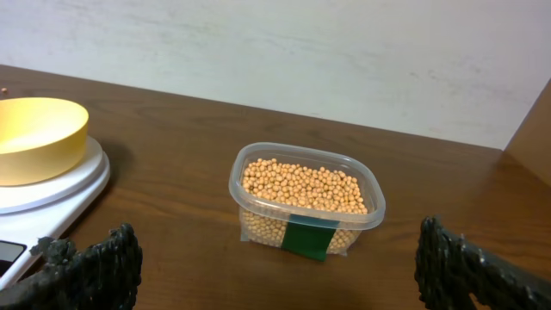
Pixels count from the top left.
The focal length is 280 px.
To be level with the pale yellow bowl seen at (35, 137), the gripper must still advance 21.9 centimetres.
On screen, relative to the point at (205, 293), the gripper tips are higher.
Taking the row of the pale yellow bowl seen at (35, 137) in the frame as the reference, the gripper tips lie below it.
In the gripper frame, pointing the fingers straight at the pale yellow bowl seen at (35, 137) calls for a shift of 27.0 centimetres to the left and 4.2 centimetres down.
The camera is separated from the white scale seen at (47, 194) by 26.8 centimetres.
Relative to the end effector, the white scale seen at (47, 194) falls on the left.
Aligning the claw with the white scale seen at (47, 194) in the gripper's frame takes 21.9 centimetres to the left and 7.6 centimetres down.
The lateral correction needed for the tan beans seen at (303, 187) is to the right.
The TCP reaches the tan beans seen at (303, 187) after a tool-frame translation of 3.3 centimetres to the right, 9.2 centimetres down and 19.6 centimetres forward.
